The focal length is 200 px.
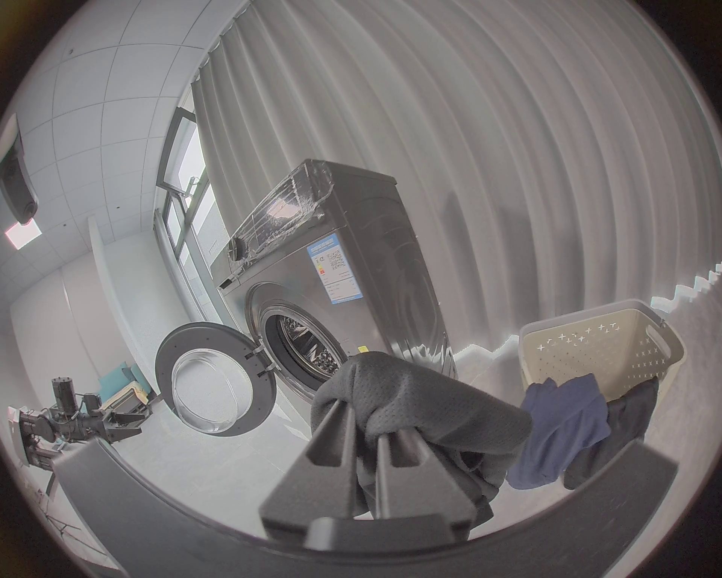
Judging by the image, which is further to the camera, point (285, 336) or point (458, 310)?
point (458, 310)

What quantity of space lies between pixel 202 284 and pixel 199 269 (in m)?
0.240

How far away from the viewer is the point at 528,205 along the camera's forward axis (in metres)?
0.499

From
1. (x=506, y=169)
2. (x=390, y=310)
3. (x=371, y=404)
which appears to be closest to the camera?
(x=371, y=404)

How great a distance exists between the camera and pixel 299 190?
0.276 metres

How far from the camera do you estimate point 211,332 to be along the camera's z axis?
20.63 inches

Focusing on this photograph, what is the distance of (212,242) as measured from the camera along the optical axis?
79.44 inches

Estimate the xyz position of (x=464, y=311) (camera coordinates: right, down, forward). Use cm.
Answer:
(47.4, 10.2, 82.9)

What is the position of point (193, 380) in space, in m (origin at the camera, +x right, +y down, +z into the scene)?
(-0.576, 0.316, 0.501)

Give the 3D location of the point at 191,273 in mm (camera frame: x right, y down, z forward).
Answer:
(-2852, -258, 2642)

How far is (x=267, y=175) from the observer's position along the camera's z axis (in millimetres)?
920

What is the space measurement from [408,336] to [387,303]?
0.101 metres

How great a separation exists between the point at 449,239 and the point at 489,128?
44.5 centimetres

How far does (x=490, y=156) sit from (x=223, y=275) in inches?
38.47

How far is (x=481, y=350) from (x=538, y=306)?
0.343 metres

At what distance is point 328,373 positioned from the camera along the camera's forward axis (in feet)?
2.090

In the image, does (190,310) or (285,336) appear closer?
(285,336)

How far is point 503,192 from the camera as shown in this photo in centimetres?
56.4

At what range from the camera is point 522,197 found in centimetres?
50.7

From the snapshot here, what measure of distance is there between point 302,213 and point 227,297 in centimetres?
50.1

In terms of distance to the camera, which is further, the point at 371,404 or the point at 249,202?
the point at 249,202

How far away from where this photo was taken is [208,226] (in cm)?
193.9

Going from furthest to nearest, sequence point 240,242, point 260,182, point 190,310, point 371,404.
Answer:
point 190,310 > point 260,182 > point 240,242 > point 371,404
